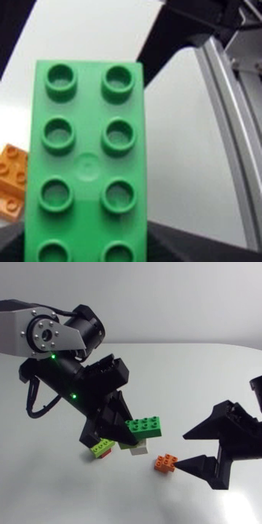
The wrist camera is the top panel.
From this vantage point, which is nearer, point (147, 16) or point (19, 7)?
point (19, 7)

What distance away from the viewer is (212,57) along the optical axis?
40.5 cm

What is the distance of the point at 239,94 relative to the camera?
1.216 ft

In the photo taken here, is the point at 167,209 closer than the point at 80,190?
No

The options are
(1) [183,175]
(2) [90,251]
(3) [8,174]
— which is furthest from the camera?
(1) [183,175]

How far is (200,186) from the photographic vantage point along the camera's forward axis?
0.338 meters

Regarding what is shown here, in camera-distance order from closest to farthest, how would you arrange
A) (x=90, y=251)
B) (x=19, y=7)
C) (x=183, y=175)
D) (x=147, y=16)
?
(x=90, y=251)
(x=19, y=7)
(x=183, y=175)
(x=147, y=16)

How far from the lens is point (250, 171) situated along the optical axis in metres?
0.326

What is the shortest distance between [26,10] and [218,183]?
0.249 m

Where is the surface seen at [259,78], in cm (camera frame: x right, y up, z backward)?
(15.9, 6.3, -40.3)

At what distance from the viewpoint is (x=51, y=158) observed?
0.093 m

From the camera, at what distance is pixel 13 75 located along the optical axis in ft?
1.120

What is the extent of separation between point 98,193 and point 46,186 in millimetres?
14

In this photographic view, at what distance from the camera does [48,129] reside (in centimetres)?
9.5

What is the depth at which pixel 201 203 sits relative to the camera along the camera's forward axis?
328mm

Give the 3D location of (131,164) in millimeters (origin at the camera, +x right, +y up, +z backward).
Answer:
(0, -9, -95)

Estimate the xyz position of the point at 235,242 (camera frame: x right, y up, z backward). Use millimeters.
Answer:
(103, -106, -314)

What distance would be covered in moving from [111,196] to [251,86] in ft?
1.101

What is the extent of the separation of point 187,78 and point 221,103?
0.054 meters

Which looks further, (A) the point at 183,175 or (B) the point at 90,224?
(A) the point at 183,175

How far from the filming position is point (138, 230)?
0.090 metres

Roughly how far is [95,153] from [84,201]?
1.3cm

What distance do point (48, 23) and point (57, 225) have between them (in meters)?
0.357
